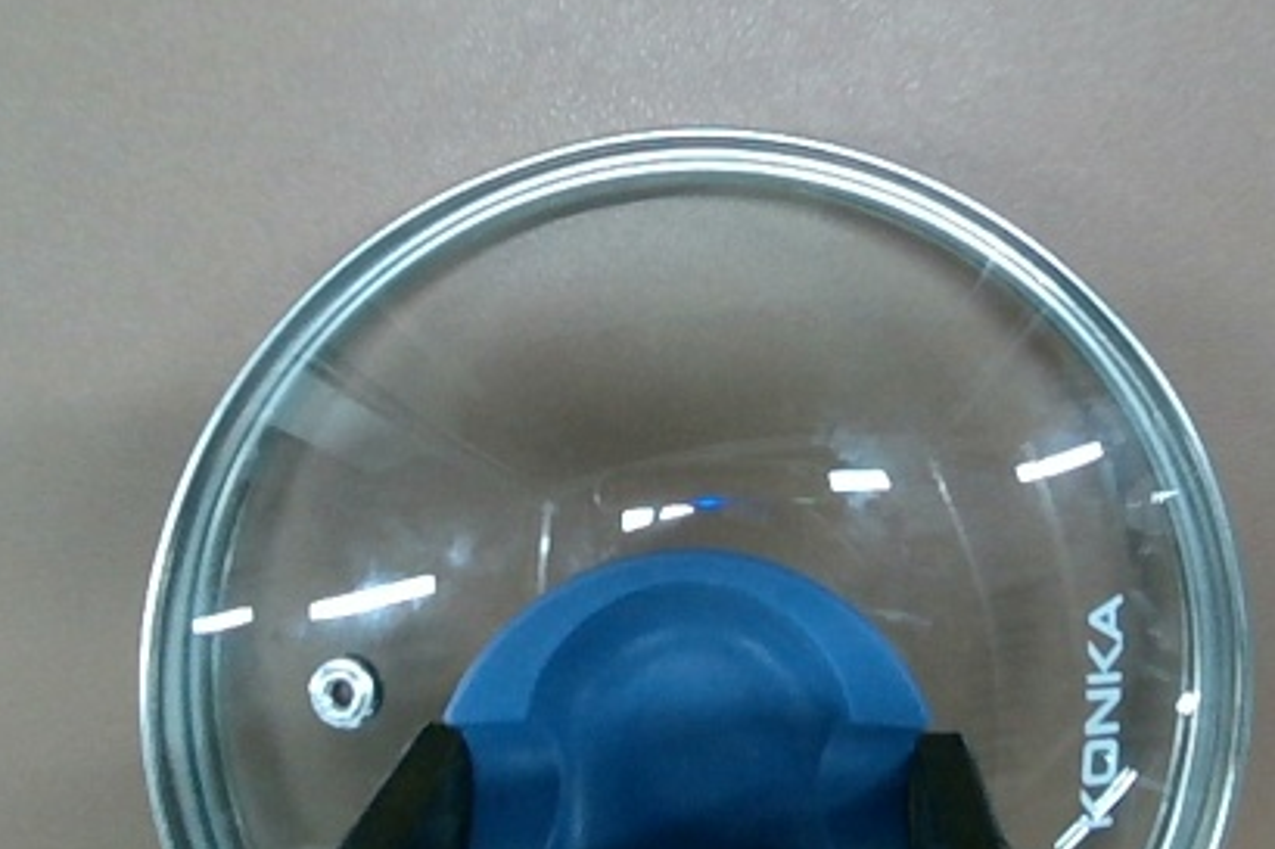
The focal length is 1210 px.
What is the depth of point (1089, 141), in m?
0.21
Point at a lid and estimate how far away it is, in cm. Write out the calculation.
Pixel: (735, 346)
Endpoints: (174, 504), (1234, 548)
Size in the image = √((1234 - 174)² + (548 - 504)²) = 1061 px
True size ≈ 16.4 cm
Depth = focal length × true size / size in the image = 1210 × 16.4 / 1061 = 18.7 cm
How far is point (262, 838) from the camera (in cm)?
19.0
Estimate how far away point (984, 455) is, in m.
0.20
